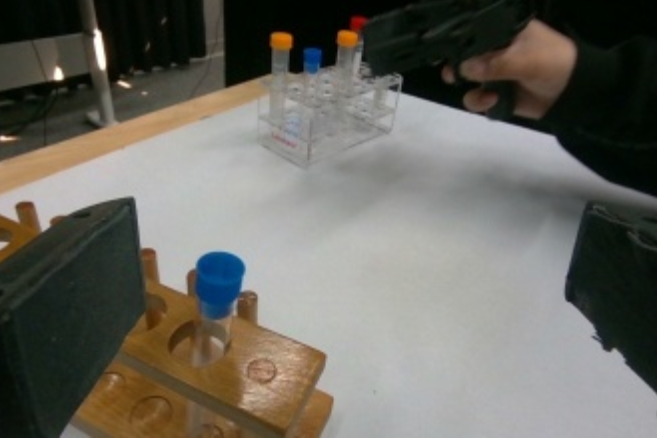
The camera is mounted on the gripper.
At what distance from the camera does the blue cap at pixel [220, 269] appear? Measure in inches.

The blue cap at pixel [220, 269] is at a depth of 5.8 inches.

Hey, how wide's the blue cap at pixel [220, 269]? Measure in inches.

The blue cap at pixel [220, 269] is approximately 0.6 inches in width.

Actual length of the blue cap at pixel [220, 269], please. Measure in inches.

Lengthwise, the blue cap at pixel [220, 269] comes in at around 0.9 inches.

